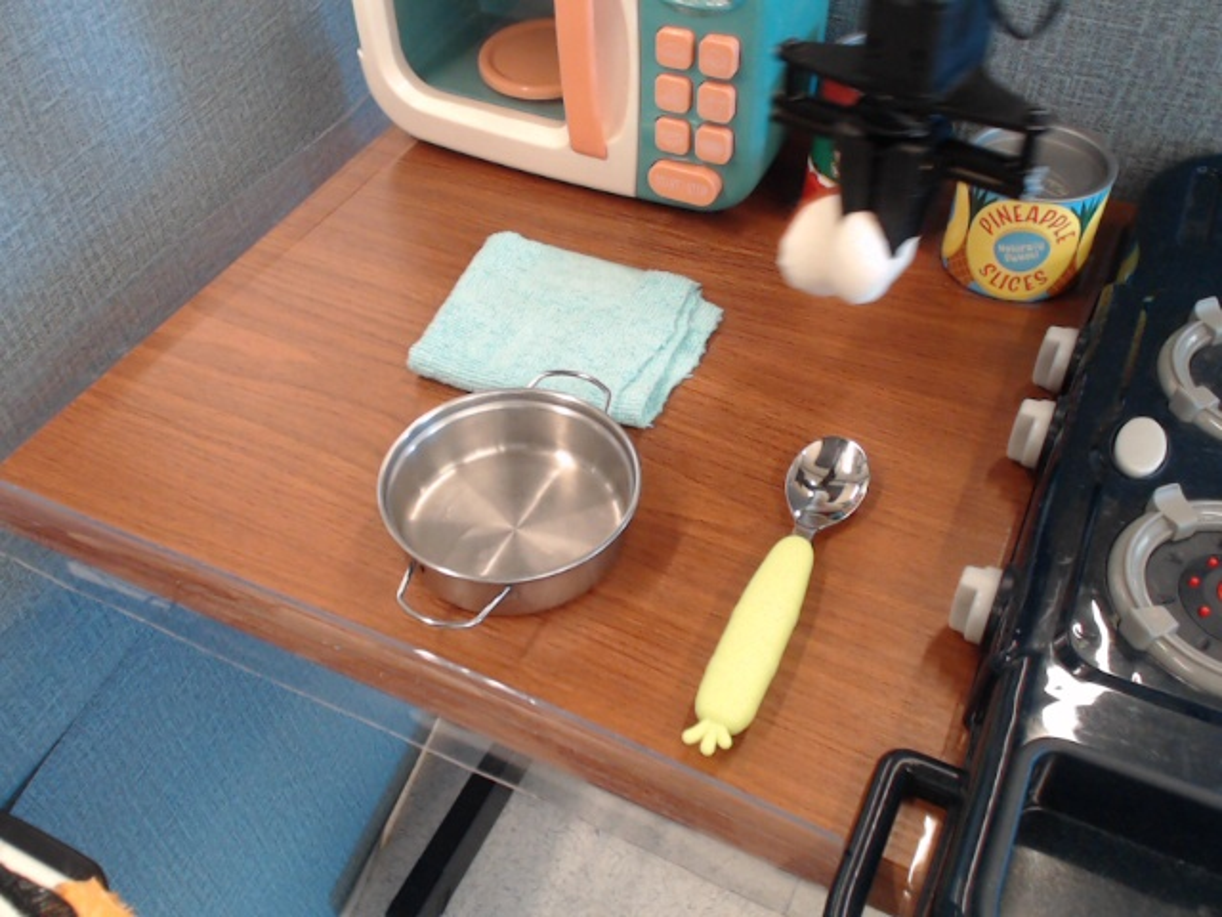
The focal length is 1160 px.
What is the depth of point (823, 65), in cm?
41.5
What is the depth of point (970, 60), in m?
0.406
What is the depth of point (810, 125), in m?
0.434
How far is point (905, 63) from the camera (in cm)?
38.8
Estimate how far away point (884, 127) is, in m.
0.419
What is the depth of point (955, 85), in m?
0.402
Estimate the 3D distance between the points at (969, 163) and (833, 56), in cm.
6.4
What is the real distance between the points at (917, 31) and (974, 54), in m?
0.039
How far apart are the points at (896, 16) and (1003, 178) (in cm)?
6.6
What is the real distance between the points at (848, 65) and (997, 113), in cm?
5.7
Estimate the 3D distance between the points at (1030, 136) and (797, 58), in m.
0.089
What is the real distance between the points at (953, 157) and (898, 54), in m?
0.042
